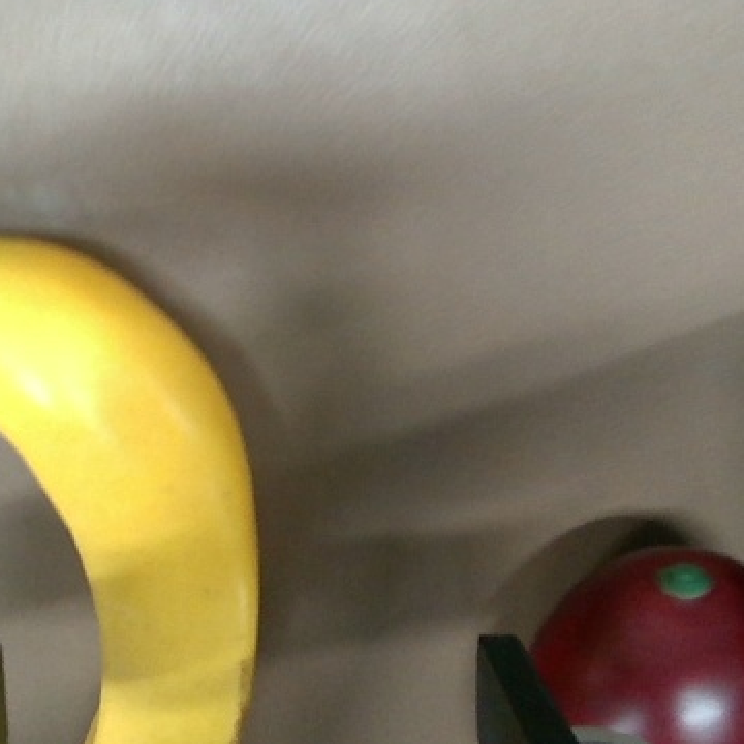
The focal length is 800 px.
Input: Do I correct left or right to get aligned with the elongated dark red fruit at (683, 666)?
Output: Pretty sure it's right.
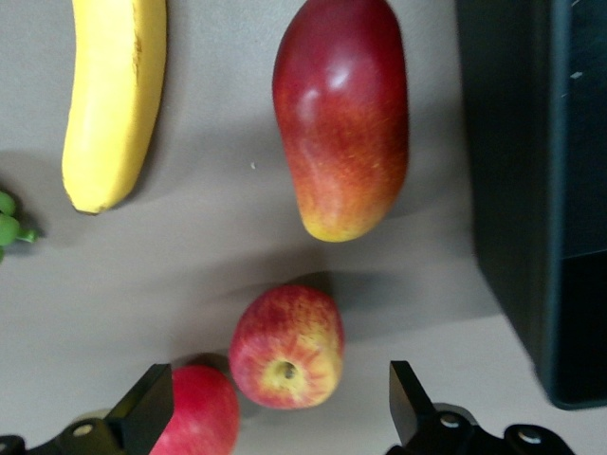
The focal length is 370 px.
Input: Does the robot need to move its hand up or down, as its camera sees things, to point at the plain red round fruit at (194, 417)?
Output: Down from the camera's view.
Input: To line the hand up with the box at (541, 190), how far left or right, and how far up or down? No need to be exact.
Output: Correction is 0.09 meters right and 0.08 meters up.
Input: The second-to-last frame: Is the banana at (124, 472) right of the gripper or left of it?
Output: Confirmed: left.
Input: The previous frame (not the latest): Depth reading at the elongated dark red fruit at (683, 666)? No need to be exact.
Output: 0.15 meters, roughly.
